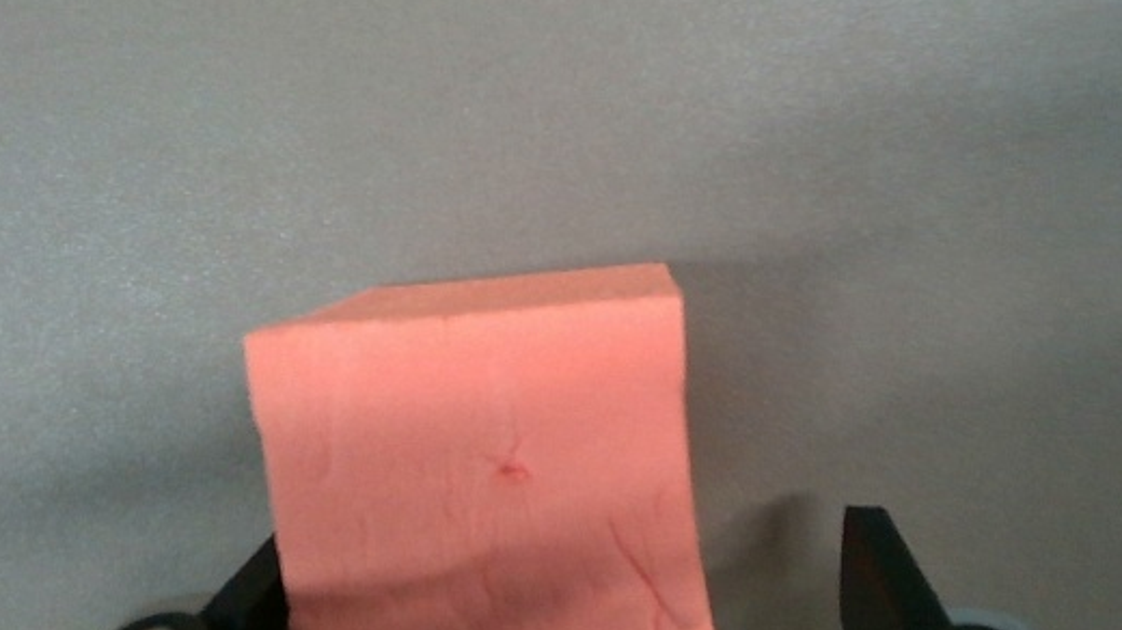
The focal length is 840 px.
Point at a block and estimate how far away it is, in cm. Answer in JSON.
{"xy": [477, 464], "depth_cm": 11.1}
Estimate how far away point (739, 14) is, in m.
0.165
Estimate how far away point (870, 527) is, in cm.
14.1
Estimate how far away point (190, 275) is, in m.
0.166
